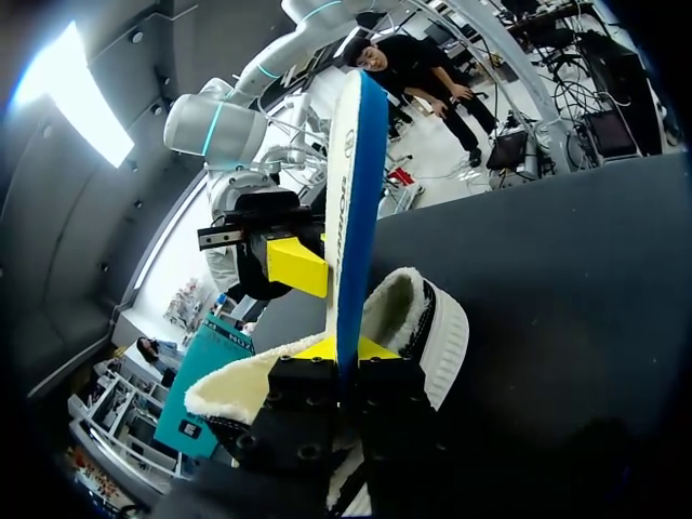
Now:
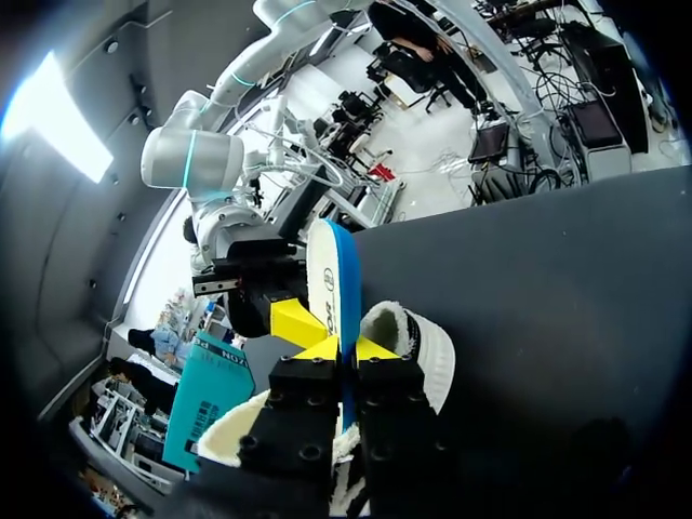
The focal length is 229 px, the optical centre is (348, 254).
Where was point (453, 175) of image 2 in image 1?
[471, 182]
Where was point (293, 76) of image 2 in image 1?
[317, 77]
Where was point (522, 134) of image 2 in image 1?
[540, 143]
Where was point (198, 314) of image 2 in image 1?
[208, 305]
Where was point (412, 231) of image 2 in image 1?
[430, 215]
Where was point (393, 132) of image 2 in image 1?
[413, 138]
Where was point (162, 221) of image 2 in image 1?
[179, 211]
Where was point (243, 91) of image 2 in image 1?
[268, 82]
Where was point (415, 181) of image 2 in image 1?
[434, 186]
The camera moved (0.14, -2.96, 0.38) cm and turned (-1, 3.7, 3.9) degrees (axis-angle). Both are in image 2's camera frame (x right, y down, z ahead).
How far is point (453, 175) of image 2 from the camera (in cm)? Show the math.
Same point in image 1: (471, 182)
Lens distortion: too large to triangulate
Depth ≈ 153.2 cm
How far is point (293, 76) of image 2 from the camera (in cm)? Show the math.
Same point in image 1: (317, 77)
Lens distortion: too large to triangulate
Depth ≈ 442.7 cm
